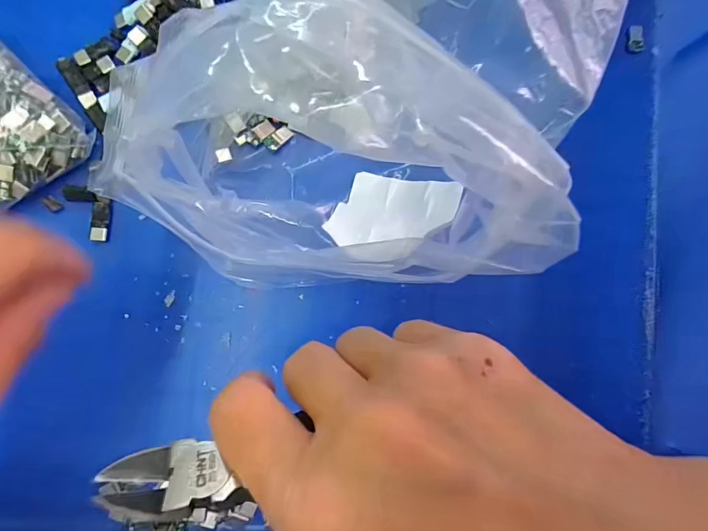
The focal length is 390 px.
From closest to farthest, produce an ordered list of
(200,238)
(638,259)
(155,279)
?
(200,238), (155,279), (638,259)

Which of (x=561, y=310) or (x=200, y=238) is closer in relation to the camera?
(x=200, y=238)

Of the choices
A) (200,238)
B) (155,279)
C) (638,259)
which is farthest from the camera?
(638,259)

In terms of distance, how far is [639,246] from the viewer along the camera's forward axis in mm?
227

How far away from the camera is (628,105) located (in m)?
0.235

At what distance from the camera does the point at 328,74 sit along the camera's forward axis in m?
0.120

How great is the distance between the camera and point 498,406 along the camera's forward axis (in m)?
0.091

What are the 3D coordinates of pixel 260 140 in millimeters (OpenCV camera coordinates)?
(-50, -66, 209)

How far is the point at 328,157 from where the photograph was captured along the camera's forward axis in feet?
0.707

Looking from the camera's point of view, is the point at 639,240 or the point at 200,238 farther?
the point at 639,240

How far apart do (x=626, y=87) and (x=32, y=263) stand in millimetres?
301

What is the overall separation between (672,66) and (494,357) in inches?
9.30

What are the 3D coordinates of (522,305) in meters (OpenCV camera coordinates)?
(0.093, 0.022, 0.219)

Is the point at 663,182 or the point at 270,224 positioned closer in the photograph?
the point at 270,224

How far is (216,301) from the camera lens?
208 mm

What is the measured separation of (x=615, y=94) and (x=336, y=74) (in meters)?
0.204

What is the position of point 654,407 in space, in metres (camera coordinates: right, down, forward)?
(0.167, 0.079, 0.220)

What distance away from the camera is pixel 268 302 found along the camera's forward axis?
0.210 meters

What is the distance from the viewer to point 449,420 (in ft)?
0.287

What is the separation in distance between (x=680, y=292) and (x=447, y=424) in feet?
0.651

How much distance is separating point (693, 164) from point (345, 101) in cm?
20.2

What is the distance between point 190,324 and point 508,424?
0.168 metres

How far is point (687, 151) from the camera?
8.39 inches
